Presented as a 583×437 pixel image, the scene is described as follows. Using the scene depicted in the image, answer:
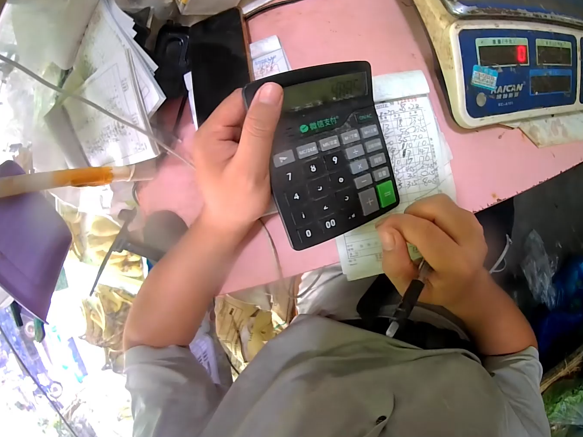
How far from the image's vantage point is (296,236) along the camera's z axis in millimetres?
229

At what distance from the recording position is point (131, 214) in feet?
0.952

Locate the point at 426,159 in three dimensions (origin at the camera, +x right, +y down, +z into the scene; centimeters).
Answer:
(13.9, -6.1, 24.6)

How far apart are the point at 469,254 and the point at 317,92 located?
18.5cm

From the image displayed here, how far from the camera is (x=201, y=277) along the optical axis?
0.872ft

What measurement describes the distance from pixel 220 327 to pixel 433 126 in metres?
0.836

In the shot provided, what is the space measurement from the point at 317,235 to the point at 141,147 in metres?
0.213

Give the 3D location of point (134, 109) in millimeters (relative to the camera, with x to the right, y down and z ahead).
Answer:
(-170, -116, 233)

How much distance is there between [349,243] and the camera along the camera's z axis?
10.95 inches

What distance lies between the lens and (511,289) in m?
0.722

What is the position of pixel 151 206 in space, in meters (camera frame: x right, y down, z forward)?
(-0.202, -0.016, 0.348)

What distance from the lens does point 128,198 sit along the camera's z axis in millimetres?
349

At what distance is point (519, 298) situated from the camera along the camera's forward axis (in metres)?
0.717

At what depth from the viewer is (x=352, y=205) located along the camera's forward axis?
0.784ft

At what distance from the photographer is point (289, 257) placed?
1.011 feet

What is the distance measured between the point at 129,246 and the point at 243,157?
0.681 feet
